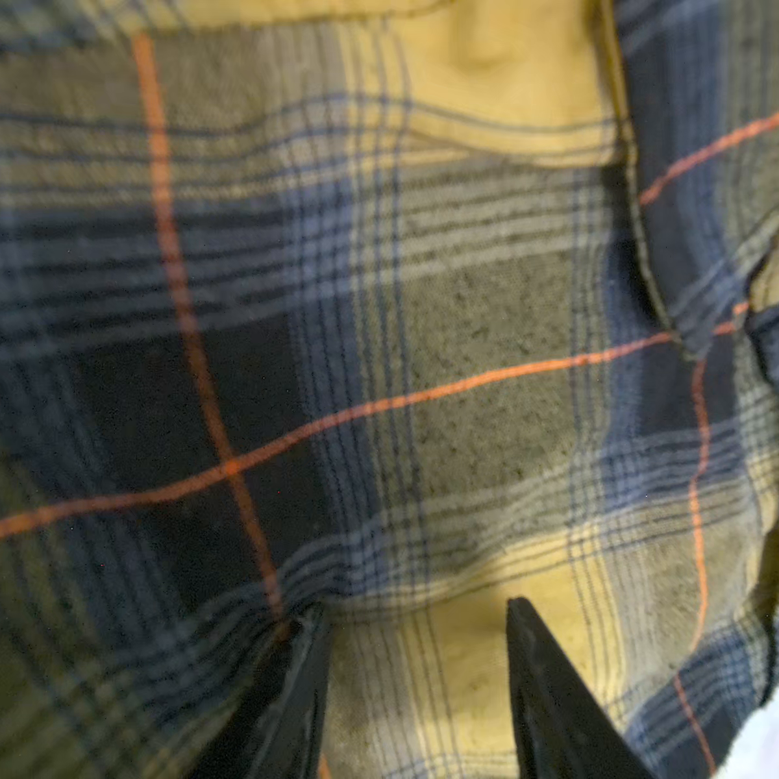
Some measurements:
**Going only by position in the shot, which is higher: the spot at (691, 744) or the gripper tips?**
In the shot, the gripper tips appear higher than the spot at (691, 744).

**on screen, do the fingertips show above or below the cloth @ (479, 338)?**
In the 2D image, the fingertips are below the cloth @ (479, 338).

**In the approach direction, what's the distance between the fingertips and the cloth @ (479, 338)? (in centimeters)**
It's 2.2 centimeters.

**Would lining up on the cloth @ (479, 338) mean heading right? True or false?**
true

